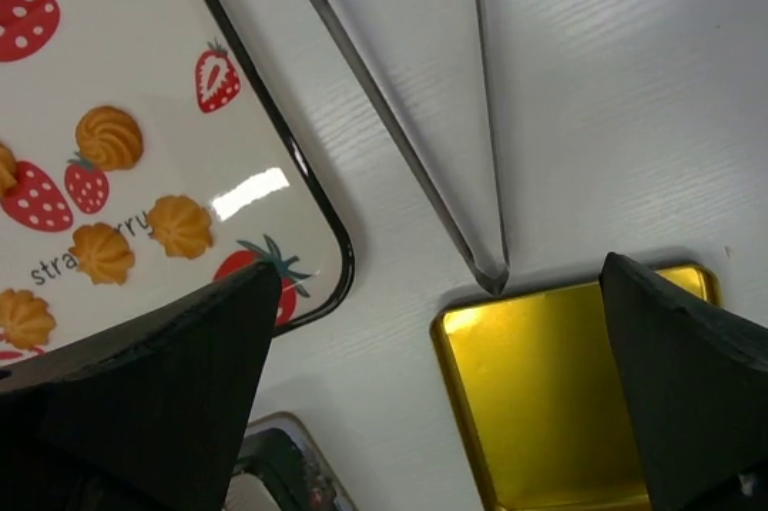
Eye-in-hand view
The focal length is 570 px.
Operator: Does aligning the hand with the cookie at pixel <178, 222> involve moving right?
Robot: no
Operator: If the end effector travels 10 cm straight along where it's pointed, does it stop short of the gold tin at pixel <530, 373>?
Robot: no
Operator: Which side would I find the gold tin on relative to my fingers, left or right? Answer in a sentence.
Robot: For alignment with the gold tin, the direction of travel is right.
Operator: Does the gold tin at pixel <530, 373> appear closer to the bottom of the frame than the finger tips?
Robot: Yes.
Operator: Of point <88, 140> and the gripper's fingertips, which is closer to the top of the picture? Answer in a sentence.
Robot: Point <88, 140> is nearer the top of the picture than the gripper's fingertips.
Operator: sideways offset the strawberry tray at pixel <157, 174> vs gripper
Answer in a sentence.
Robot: The horizontal offset in the image from the tool tip to the strawberry tray is 18.6 cm left.
